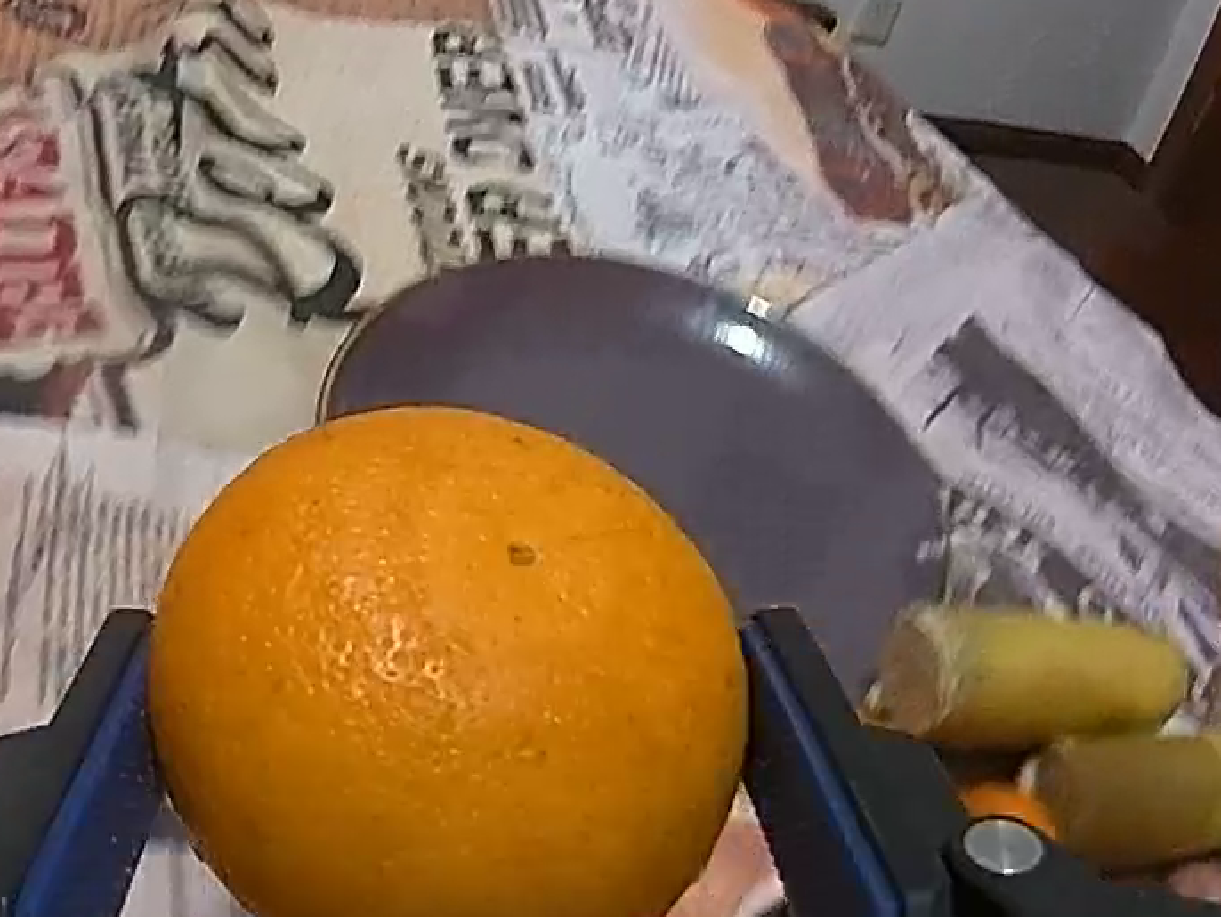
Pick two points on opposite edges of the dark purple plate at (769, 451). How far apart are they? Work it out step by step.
Physical span ≈ 18.8 cm
Edges: (405, 290), (930, 564)
Span in pixels = √((930 − 405)² + (564 − 290)²) = 592 px
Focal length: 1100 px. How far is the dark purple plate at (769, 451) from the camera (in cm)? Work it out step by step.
Distance = focal length × physical span ÷ span in pixels = 1100 × 18.8 ÷ 592 = 34.9 cm
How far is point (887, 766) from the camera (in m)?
0.086
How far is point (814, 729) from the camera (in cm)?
9.3
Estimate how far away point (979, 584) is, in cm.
31.2
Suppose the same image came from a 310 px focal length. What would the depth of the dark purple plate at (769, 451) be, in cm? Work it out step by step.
Distance = focal length × physical span ÷ span in pixels = 310 × 18.8 ÷ 592 = 9.8 cm
